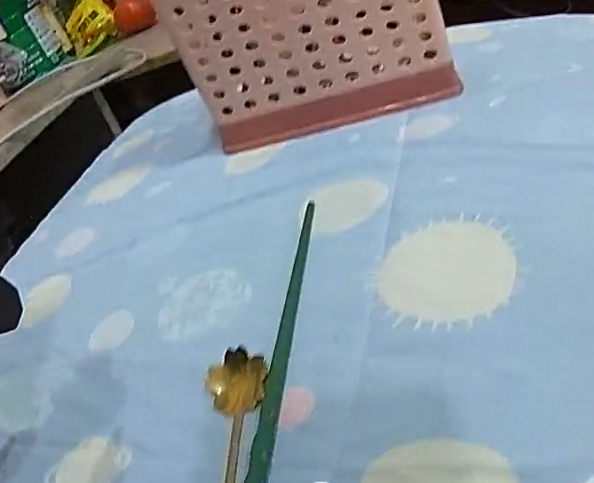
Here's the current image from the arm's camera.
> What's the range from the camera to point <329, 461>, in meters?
About 0.177 m.
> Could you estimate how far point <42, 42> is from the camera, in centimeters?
About 82.2 cm.
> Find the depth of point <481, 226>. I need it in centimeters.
About 24.7 cm.
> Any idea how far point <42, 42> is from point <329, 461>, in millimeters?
About 887 mm.
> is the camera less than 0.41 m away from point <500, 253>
Yes.
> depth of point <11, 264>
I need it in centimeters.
About 41.9 cm.
